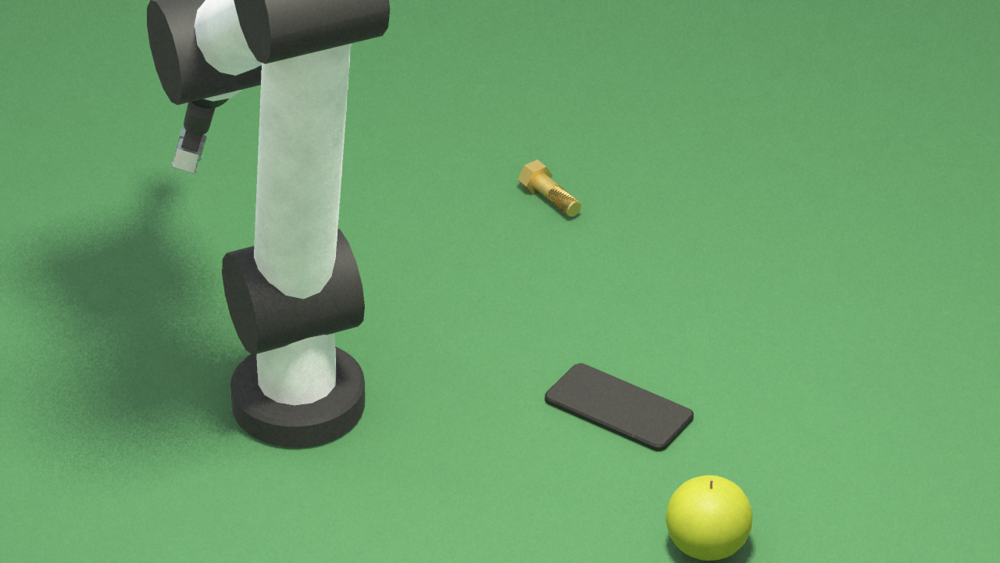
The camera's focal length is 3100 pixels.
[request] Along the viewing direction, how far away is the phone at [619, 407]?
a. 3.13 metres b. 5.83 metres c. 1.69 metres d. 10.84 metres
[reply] a. 3.13 metres
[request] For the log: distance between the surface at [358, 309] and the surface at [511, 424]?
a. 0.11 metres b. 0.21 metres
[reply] b. 0.21 metres
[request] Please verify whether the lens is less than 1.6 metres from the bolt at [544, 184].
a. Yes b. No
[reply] b. No
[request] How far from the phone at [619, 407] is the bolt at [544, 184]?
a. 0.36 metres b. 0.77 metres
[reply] a. 0.36 metres
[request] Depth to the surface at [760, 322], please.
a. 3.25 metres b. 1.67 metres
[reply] a. 3.25 metres
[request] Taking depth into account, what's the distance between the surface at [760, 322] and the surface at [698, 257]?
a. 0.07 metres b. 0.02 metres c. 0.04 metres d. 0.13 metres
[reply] d. 0.13 metres
